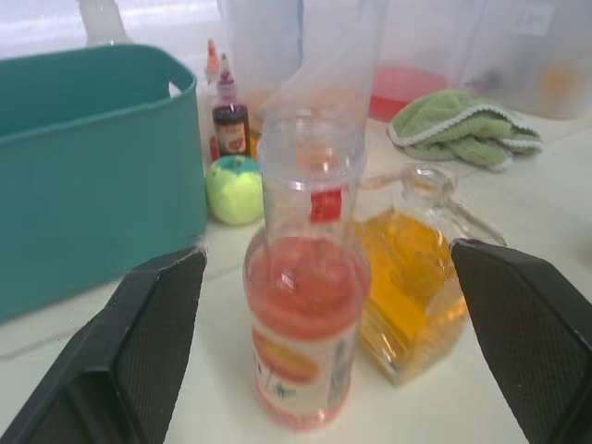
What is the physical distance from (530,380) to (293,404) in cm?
15.2

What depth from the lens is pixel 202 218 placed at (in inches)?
13.09

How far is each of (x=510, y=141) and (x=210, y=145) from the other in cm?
36.1

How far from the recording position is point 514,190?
0.416 meters

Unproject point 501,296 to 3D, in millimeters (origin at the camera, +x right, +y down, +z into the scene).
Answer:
(44, 17, 77)

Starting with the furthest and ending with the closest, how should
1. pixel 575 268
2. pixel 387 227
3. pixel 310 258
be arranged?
pixel 575 268
pixel 387 227
pixel 310 258

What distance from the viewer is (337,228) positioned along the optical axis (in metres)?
0.139

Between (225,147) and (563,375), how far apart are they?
0.364 m

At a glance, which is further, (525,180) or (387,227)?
(525,180)

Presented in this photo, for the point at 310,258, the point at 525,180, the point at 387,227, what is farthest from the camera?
the point at 525,180

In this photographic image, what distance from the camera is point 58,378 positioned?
5.5 centimetres

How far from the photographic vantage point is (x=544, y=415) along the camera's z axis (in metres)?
0.066

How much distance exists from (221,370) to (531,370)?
21.8 cm

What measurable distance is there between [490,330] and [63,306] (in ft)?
1.014

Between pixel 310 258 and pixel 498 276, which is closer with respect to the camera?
pixel 498 276

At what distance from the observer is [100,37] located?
379 millimetres

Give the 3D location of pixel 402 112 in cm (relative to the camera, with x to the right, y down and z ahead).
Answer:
(14.9, -14.8, 50.6)

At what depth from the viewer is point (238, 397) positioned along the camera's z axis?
0.773ft

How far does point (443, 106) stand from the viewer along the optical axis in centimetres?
46.9

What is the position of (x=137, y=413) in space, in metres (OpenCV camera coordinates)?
(-0.027, 0.033, 0.062)

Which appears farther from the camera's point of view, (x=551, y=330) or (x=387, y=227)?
(x=387, y=227)

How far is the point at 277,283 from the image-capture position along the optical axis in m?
0.155

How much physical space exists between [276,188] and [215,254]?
0.223 metres
